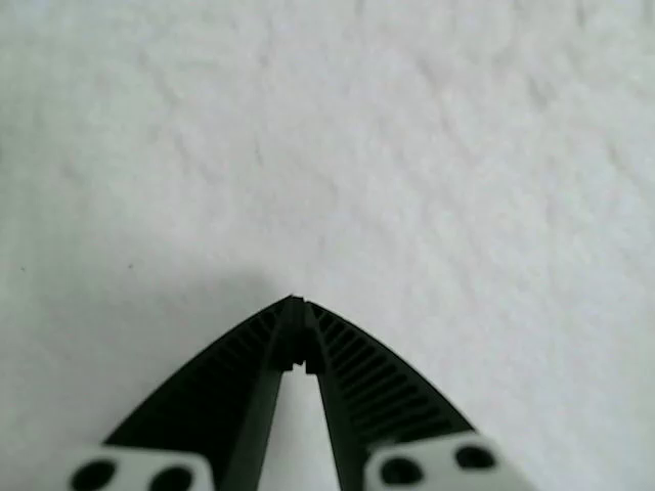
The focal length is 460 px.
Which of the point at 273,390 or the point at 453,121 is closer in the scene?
the point at 273,390

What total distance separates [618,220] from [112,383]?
0.15m

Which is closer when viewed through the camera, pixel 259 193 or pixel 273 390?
pixel 273 390

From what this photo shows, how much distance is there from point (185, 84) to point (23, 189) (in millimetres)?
57

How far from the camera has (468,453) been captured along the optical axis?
0.07 metres

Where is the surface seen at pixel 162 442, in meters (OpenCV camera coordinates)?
(-0.028, 0.034, 0.079)

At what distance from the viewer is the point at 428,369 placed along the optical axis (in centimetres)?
13.3

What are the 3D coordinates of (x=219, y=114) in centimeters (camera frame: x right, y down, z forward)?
(-3.3, -4.0, 14.0)

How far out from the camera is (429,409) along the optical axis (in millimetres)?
87

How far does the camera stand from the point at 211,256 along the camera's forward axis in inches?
5.32

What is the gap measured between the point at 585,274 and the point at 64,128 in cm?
16.1

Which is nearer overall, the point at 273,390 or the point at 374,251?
the point at 273,390

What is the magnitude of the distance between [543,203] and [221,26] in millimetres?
112

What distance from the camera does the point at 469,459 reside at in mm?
75

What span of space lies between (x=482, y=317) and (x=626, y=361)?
43 mm

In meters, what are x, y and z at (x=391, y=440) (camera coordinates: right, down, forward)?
(0.011, 0.034, 0.080)

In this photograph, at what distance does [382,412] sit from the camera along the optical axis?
0.09 metres

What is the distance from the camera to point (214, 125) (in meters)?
0.14

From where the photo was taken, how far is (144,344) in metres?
0.13

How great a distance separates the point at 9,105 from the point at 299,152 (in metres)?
0.09

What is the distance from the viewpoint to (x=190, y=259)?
135 mm
